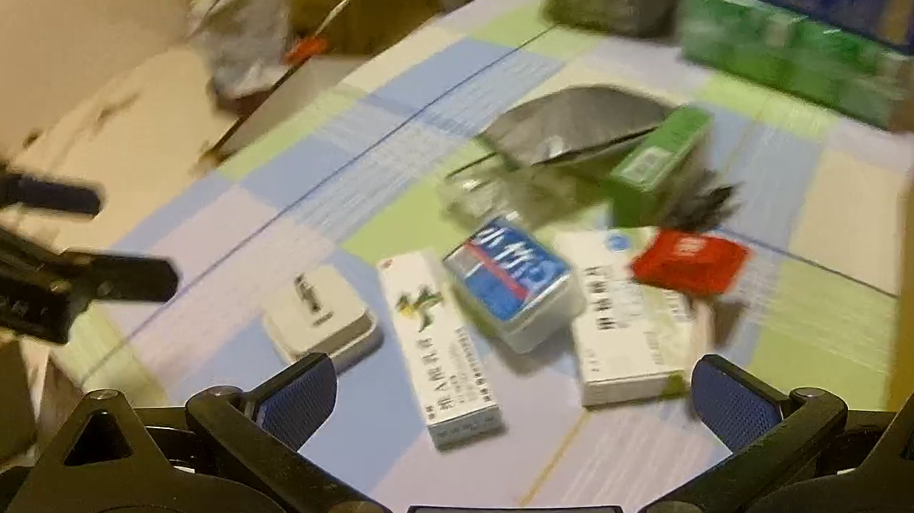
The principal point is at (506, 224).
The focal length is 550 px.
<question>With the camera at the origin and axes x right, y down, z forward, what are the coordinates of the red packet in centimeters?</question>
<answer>(10.9, 2.1, 30.9)</answer>
